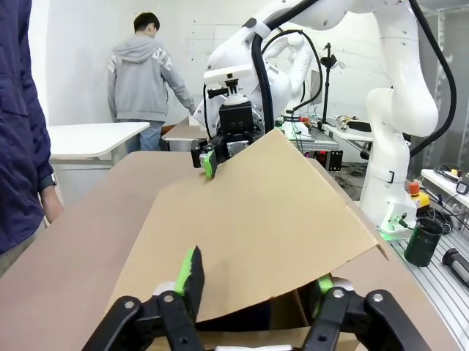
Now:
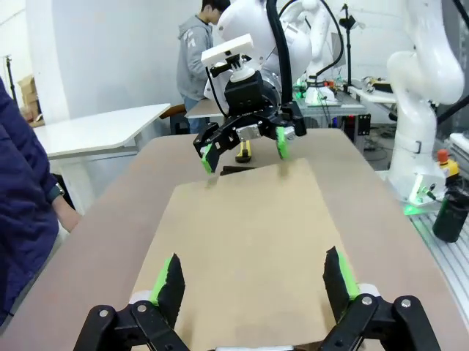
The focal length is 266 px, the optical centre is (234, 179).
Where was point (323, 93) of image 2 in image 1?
[298, 128]
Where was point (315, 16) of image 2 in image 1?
[299, 52]
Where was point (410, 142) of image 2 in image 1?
[384, 172]
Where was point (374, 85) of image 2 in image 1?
[348, 124]
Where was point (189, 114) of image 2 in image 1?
[165, 136]
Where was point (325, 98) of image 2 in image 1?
[300, 132]
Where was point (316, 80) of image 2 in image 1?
[292, 114]
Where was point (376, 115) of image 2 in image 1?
[347, 152]
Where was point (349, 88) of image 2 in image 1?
[323, 125]
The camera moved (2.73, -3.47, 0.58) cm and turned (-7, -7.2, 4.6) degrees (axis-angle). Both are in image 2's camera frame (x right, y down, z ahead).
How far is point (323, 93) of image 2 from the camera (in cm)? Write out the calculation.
Match in image 1: (298, 128)
Lens distortion: too large to triangulate
Estimated depth: about 159.9 cm
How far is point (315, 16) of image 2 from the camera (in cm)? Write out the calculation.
Match in image 1: (299, 52)
Lens distortion: too large to triangulate
Estimated depth: about 135.2 cm
